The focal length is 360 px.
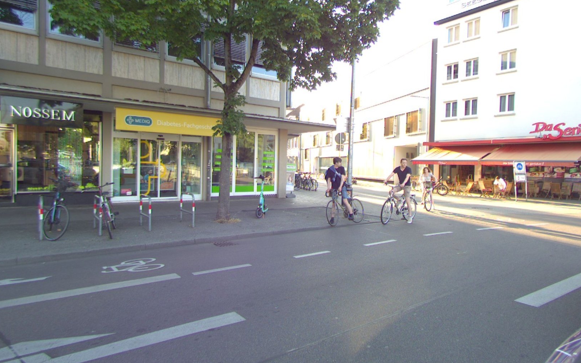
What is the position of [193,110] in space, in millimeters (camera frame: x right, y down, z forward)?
(-3206, -2261, 11629)

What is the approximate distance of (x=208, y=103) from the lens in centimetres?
1371

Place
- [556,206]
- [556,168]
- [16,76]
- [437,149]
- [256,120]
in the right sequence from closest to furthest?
1. [16,76]
2. [256,120]
3. [556,206]
4. [556,168]
5. [437,149]

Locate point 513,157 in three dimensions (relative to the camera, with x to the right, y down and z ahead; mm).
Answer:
(13166, -1392, 21450)

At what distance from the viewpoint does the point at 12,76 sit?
1019 centimetres

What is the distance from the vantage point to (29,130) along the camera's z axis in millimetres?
11394

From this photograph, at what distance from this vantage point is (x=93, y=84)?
1146cm

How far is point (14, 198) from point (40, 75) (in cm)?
370

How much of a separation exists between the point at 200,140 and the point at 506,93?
72.4 feet

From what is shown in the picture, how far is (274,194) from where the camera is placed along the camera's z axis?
15979 millimetres

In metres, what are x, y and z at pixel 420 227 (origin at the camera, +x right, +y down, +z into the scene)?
(3.40, 1.16, 9.50)

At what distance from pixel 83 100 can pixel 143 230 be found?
4414 mm

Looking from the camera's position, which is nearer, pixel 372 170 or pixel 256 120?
pixel 256 120

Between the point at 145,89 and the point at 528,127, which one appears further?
the point at 528,127

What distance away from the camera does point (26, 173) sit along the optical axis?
11.4m

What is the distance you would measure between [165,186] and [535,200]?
718 inches

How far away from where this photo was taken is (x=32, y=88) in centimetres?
889

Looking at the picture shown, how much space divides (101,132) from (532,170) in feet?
80.9

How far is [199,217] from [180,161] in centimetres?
402

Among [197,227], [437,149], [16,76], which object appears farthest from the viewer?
[437,149]

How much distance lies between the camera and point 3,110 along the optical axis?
8.87 metres

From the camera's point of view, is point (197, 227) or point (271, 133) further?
point (271, 133)

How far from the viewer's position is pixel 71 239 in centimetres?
685
